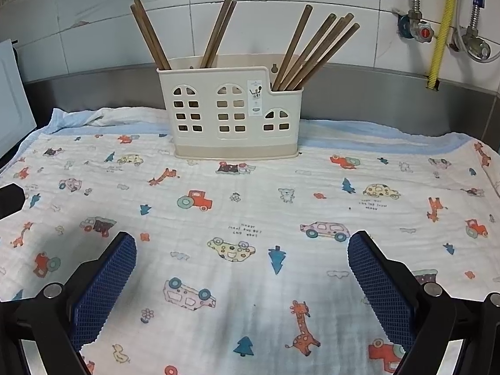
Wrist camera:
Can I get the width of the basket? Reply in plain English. Maybe 0.188 m.
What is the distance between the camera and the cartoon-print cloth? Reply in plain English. The camera is 0.207 m from the cartoon-print cloth.
